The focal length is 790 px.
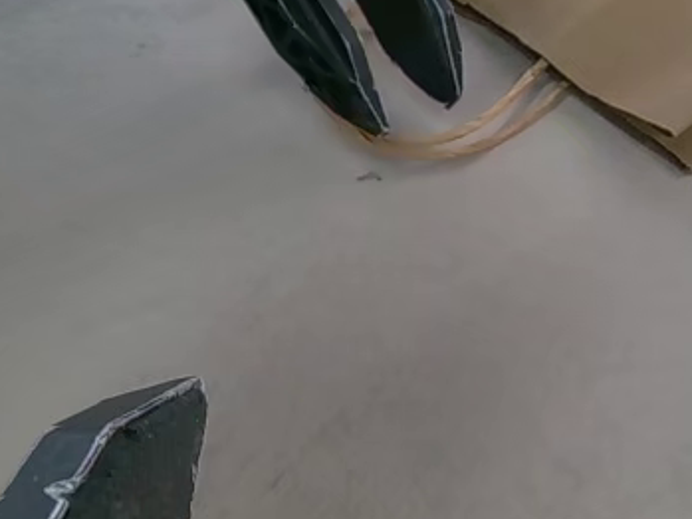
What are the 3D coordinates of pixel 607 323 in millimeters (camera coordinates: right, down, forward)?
(82, 20, 239)

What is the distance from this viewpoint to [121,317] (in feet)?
0.764

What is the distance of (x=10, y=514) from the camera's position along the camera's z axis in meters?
0.068

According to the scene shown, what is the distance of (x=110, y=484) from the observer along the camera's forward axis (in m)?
0.076

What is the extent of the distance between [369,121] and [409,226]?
0.036 meters

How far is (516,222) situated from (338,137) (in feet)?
0.230

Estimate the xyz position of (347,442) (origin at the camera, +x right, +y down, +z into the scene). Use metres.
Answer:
(0.001, 0.050, 0.211)

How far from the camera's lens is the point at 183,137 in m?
0.278

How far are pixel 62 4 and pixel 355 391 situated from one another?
201 millimetres

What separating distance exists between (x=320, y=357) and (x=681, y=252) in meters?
0.130

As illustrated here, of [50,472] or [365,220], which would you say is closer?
[50,472]

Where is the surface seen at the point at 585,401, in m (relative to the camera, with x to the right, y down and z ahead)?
(0.070, 0.042, 0.222)

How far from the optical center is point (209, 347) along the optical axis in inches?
8.97

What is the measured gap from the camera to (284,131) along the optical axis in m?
0.282

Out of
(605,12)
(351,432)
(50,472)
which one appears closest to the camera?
(50,472)

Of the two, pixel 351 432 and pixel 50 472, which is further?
pixel 351 432

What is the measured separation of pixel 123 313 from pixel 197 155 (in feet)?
0.216

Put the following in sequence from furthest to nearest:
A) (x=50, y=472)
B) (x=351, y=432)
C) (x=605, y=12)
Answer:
(x=605, y=12) > (x=351, y=432) > (x=50, y=472)

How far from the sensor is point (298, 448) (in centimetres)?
21.0

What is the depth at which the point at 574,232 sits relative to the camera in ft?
0.857

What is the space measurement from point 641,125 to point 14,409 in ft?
0.759

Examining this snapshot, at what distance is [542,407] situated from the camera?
220 mm

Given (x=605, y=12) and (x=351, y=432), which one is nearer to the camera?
(x=351, y=432)
